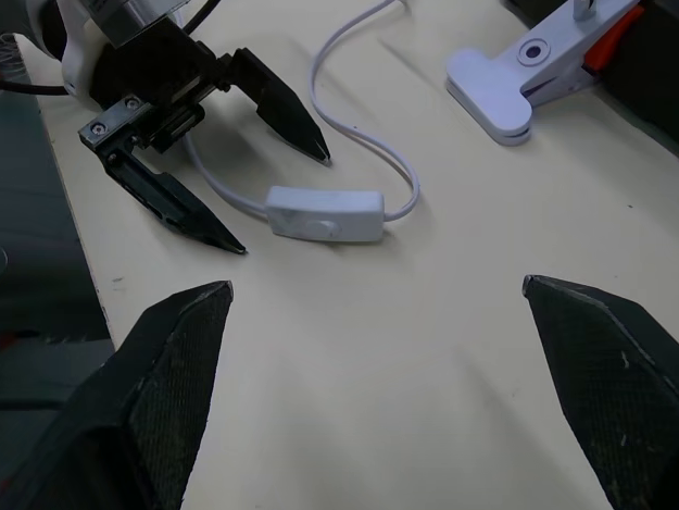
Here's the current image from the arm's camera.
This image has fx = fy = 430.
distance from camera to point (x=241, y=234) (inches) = 8.8
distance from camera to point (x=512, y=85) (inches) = 10.0
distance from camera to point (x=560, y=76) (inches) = 10.1
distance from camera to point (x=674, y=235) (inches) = 8.8
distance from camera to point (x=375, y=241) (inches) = 8.8
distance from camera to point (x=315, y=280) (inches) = 8.3
